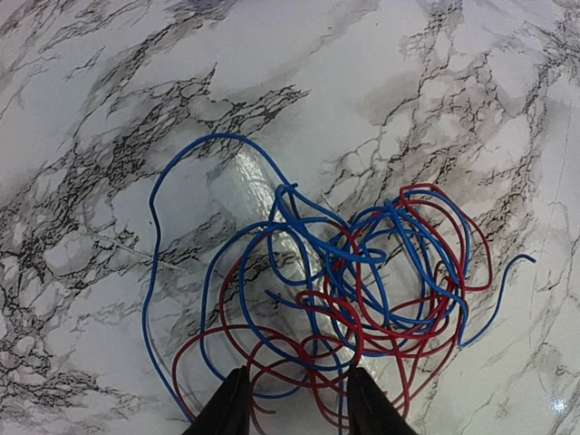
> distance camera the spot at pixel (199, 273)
Around 14.6 cm.
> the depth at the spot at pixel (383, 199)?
Around 15.5 cm.
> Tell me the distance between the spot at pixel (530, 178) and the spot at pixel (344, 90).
Around 13.9 cm.
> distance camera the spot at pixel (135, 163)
Around 15.1 cm.
